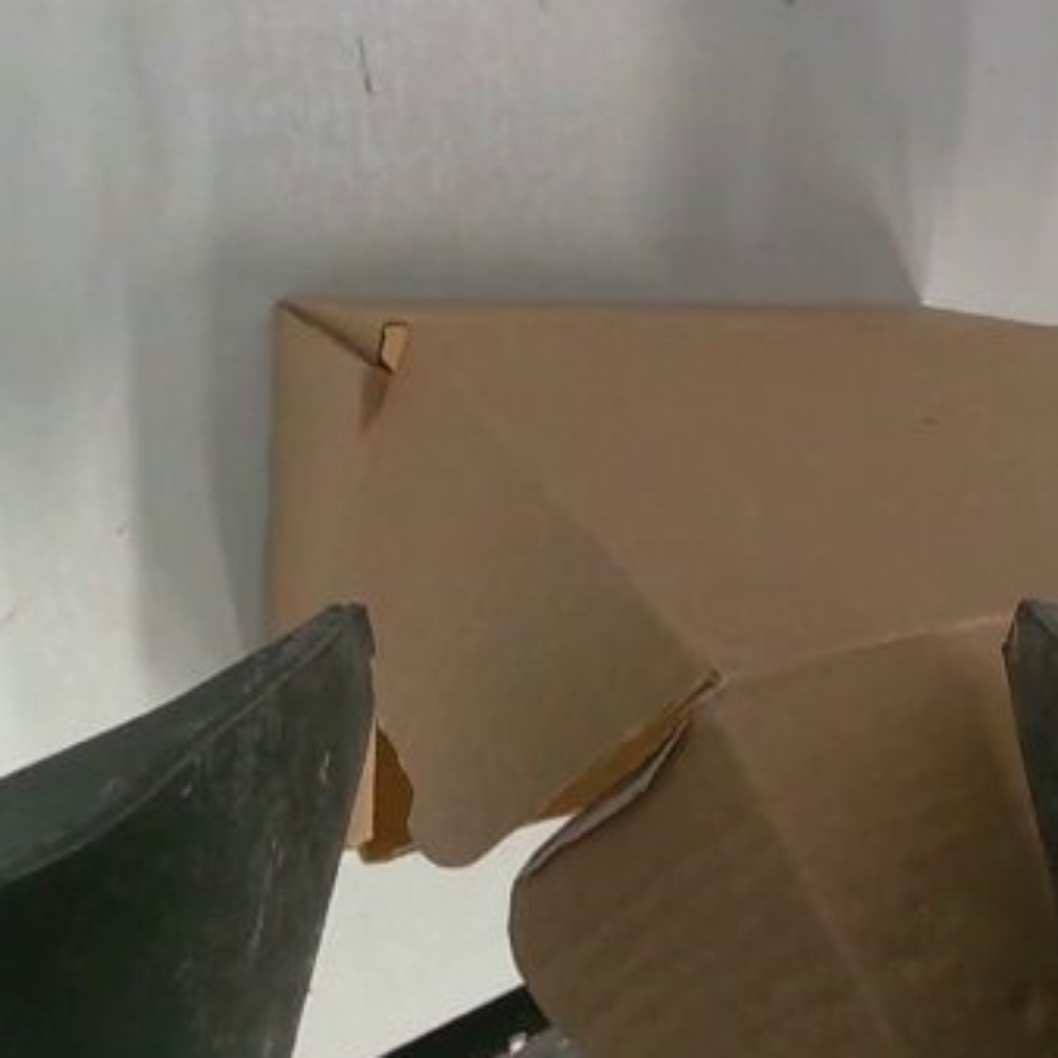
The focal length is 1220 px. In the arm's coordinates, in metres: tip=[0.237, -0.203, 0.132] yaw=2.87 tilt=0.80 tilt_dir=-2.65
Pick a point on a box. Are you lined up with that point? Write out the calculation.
Box: pixel (693, 568)
Where the gripper would land if lowered straight down: (680, 609)
Error right in the image ≈ 0.003 m
Error up in the image ≈ 0.004 m
Image right, in the arm's axes = (cos(yaw), sin(yaw)) = (cos(2.87), sin(2.87)) = (-0.963, 0.268)
Image up, in the arm's axes = (-sin(yaw), cos(yaw)) = (-0.268, -0.963)
Move = error right × image right + error up × image up = 0.003 × (-0.963, 0.268) + 0.004 × (-0.268, -0.963) = (-0.004, -0.003) m
Goal = tip + move = (0.237, -0.203) + (-0.004, -0.003) = (0.233, -0.206) m
Distance to move = √((-0.004)² + (-0.003)²) = 0.005 m
Lined up (within 0.02 m)? 0.005 < 0.02, so yes
